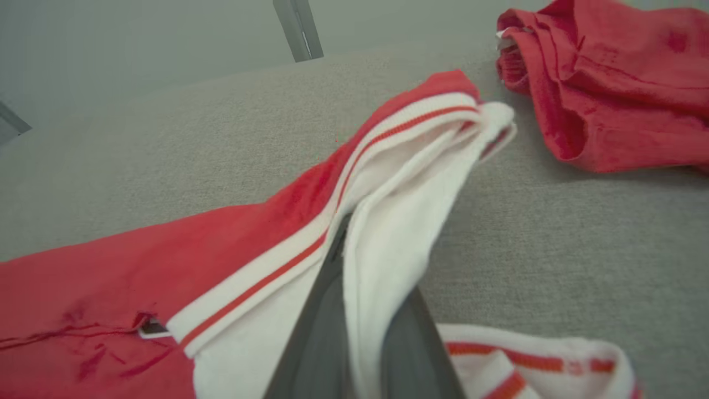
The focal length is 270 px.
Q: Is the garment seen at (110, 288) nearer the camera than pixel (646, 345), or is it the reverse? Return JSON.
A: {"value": "pixel (646, 345)"}
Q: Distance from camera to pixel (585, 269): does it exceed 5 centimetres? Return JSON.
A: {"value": true}
